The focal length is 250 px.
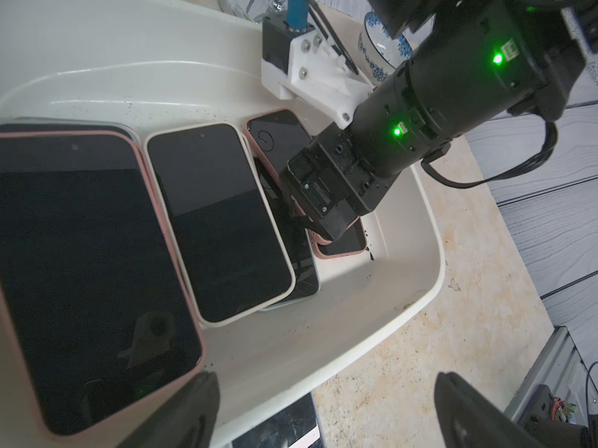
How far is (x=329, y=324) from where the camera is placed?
22.2 centimetres

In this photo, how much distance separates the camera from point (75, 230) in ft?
0.460

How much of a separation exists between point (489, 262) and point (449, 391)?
19.24 inches

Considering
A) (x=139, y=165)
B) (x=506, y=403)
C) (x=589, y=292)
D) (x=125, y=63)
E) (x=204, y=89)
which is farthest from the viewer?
(x=589, y=292)

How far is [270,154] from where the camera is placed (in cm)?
26.1

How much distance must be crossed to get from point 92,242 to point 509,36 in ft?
0.709

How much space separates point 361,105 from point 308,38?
5.7cm

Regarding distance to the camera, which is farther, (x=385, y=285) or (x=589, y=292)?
(x=589, y=292)

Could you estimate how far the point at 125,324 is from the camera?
140 mm

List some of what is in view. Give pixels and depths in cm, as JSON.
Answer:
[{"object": "large pink-cased phone", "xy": [68, 271], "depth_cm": 13.4}]

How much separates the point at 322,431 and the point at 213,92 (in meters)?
0.321

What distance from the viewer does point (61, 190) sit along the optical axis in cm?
14.4

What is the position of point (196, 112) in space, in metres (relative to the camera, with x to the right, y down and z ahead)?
(-0.101, -0.104, 0.267)

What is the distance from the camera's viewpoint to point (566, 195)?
48.6cm

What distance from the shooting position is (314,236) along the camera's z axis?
259mm

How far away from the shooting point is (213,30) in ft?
0.737

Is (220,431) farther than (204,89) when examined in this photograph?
No

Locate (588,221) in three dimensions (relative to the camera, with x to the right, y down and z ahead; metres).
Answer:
(0.590, -0.007, 0.464)
